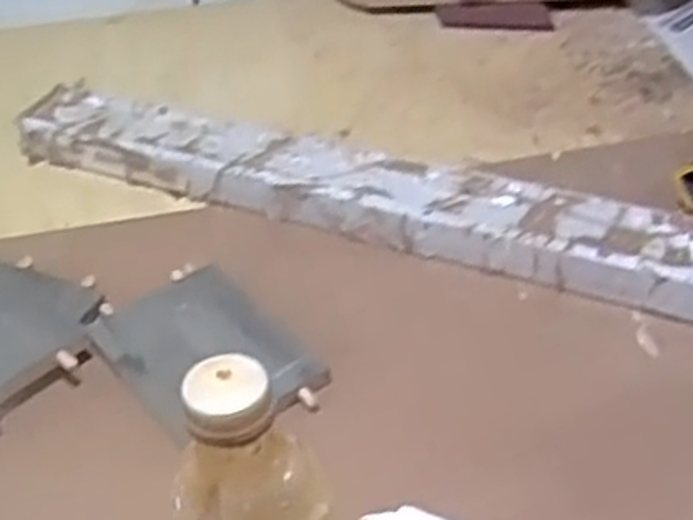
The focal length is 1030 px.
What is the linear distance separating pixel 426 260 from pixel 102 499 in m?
0.327

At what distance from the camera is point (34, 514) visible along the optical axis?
656mm

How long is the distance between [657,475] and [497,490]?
105 mm

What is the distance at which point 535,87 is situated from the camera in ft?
3.493

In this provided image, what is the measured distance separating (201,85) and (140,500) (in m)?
0.596

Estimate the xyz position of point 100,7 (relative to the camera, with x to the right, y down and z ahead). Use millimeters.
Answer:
(-313, -321, 1299)

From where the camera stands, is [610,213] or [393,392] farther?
[610,213]

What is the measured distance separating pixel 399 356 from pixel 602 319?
15.8 centimetres

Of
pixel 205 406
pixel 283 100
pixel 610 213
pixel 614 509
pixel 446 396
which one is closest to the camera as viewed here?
pixel 205 406

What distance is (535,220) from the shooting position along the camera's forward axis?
82.1 centimetres

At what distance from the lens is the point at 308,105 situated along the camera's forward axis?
107.4cm

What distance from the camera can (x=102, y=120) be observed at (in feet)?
3.191

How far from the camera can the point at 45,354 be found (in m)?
0.740

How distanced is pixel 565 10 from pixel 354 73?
0.287 metres

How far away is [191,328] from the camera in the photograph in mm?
768

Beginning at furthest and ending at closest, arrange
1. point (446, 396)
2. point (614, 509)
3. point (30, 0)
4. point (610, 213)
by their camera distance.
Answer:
point (30, 0) → point (610, 213) → point (446, 396) → point (614, 509)

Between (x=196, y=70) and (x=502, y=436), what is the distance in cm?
62.6

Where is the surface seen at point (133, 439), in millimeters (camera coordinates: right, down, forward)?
(-143, 120, 687)

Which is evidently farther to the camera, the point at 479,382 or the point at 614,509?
the point at 479,382

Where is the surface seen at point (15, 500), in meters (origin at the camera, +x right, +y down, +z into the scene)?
(-0.216, 0.157, 0.665)

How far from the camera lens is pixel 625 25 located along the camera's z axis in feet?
3.905

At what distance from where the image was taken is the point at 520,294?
0.803 m

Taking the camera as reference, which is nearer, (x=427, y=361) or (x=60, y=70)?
(x=427, y=361)
